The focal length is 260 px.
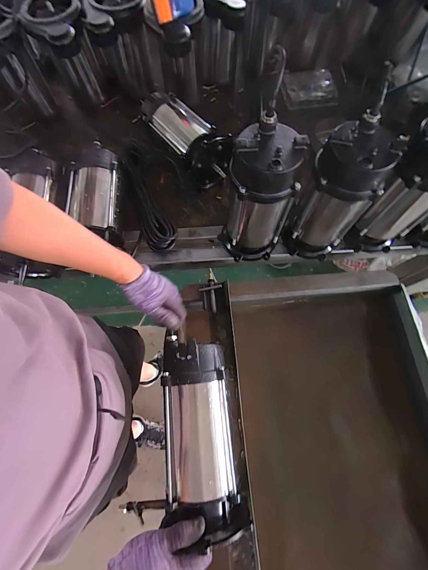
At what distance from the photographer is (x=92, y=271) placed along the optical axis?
1.466ft

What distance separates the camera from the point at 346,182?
1.383 feet

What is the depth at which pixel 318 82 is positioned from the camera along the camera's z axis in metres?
0.808

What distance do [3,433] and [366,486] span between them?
2.529ft

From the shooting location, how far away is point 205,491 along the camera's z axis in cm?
38.1

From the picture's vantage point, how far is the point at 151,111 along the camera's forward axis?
70.6cm

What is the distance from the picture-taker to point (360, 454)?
64.9 centimetres

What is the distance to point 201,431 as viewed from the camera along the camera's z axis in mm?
410

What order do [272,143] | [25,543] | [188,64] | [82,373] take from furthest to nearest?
[188,64]
[272,143]
[82,373]
[25,543]

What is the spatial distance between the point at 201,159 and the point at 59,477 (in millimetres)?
650

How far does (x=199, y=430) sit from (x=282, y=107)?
97.2 cm

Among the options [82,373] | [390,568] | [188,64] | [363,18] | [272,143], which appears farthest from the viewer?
[363,18]

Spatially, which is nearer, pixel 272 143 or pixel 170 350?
pixel 272 143

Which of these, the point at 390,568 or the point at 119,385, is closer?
the point at 119,385

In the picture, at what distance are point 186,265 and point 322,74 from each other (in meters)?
0.807

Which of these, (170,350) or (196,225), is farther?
(196,225)

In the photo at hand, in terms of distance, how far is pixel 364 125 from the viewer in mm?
425

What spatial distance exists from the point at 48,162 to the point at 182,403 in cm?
64.2

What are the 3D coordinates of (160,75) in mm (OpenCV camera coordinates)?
(-177, -697, 837)

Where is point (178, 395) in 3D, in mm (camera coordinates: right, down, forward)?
(-58, 184, 429)

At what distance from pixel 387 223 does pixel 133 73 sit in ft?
3.086

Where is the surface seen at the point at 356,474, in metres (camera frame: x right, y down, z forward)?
(0.353, 0.470, 0.640)

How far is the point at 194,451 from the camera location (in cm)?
40.3
